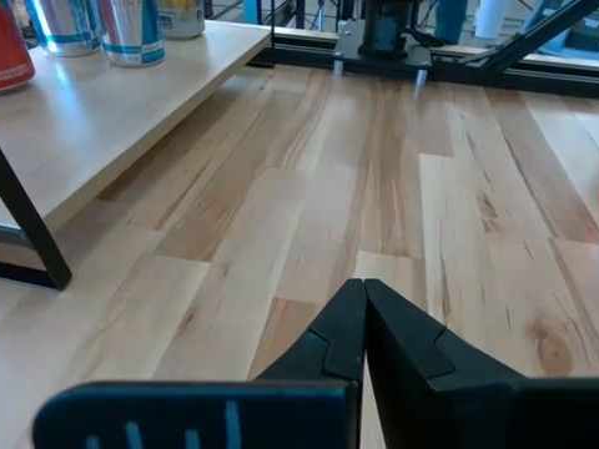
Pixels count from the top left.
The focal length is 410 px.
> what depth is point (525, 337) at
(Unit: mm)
212 millimeters
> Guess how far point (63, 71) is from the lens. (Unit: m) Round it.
0.38 meters
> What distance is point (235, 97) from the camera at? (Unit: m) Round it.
0.46 meters
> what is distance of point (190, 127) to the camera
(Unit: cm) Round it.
40 centimeters
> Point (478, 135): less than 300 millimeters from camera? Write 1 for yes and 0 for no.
0
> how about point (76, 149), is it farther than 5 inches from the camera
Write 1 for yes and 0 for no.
1
